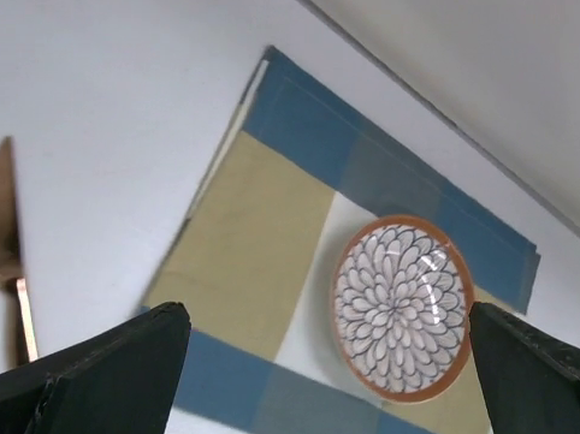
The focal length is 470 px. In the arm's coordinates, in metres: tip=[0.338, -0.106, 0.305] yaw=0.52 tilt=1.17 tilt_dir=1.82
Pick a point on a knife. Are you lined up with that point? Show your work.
Knife: at (7, 248)
Going straight down, the gripper lands at: (153, 340)
Gap right in the picture: about -0.109 m
Gap up in the picture: about 0.067 m
Picture right, in the arm's axes = (cos(yaw), sin(yaw)) = (cos(0.52), sin(0.52)) = (0.868, 0.497)
Picture up, in the arm's axes = (-sin(yaw), cos(yaw)) = (-0.497, 0.868)
Move = gap right * picture right + gap up * picture up = -0.109 * (0.868, 0.497) + 0.067 * (-0.497, 0.868) = (-0.128, 0.004) m
New position = tip + move = (0.338, -0.106) + (-0.128, 0.004) = (0.210, -0.102) m
Length of the move = sqrt((-0.128)^2 + 0.004^2) = 0.128 m
Lined up (within 0.02 m)? 0.128 >= 0.02, so no
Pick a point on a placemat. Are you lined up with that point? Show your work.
Placemat: at (307, 171)
Going straight down, the gripper lands at: (153, 340)
Gap right in the picture: about 0.141 m
Gap up in the picture: about 0.178 m
Picture right, in the arm's axes = (cos(yaw), sin(yaw)) = (cos(0.52), sin(0.52)) = (0.868, 0.497)
Picture up, in the arm's axes = (-sin(yaw), cos(yaw)) = (-0.497, 0.868)
Move = gap right * picture right + gap up * picture up = 0.141 * (0.868, 0.497) + 0.178 * (-0.497, 0.868) = (0.034, 0.225) m
New position = tip + move = (0.338, -0.106) + (0.034, 0.225) = (0.372, 0.119) m
Length of the move = sqrt(0.034^2 + 0.225^2) = 0.228 m
Lined up (within 0.02 m)? 0.228 >= 0.02, so no
